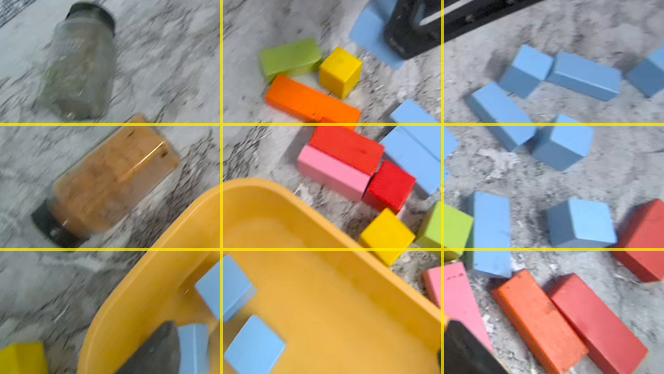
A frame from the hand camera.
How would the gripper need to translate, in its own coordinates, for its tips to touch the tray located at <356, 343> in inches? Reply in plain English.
Estimate: 1.5 in to the right, 5.8 in down and 3.9 in forward.
